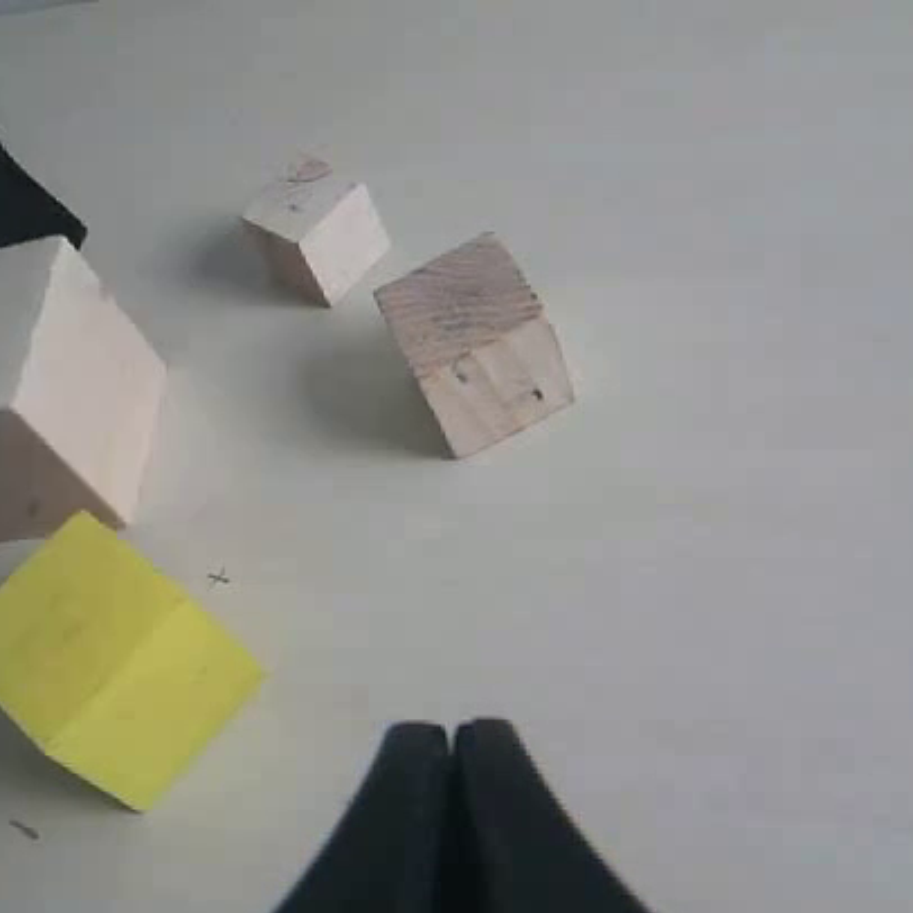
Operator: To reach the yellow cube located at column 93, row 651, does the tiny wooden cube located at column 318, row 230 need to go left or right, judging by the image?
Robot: left
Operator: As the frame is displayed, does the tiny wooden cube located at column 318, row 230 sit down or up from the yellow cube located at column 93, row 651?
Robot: up
